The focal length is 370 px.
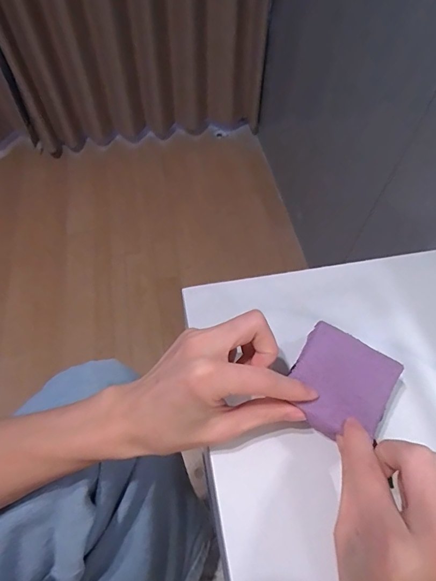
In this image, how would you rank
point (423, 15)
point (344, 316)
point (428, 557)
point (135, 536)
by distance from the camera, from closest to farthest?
point (428, 557)
point (344, 316)
point (135, 536)
point (423, 15)

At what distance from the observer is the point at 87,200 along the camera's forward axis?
149.2 centimetres

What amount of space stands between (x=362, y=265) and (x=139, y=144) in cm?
148.6

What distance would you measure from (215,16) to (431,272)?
1.305m

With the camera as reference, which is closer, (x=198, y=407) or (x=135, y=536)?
(x=198, y=407)

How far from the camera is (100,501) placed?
0.307 meters

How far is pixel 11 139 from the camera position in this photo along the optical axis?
155.1cm

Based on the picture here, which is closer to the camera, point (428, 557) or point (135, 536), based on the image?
point (428, 557)

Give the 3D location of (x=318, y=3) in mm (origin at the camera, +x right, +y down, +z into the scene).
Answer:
(345, -987, 1257)

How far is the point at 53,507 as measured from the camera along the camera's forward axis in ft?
0.951

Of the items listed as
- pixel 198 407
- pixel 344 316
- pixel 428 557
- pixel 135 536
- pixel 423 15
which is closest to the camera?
pixel 428 557

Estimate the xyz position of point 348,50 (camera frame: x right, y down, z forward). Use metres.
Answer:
(0.485, -0.891, 1.355)

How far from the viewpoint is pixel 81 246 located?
145.7cm

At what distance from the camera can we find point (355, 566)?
0.631 feet

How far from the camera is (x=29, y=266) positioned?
1486 mm

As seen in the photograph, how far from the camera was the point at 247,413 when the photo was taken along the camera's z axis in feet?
0.814

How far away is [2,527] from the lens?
0.285m

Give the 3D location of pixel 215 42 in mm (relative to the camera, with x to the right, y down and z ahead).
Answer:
(-11, -904, 1331)

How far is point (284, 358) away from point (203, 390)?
0.348ft

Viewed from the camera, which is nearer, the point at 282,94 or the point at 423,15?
the point at 423,15

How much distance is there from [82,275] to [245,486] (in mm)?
1372

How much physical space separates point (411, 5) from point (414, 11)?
2.5 centimetres

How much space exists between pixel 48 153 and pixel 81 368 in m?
1.515
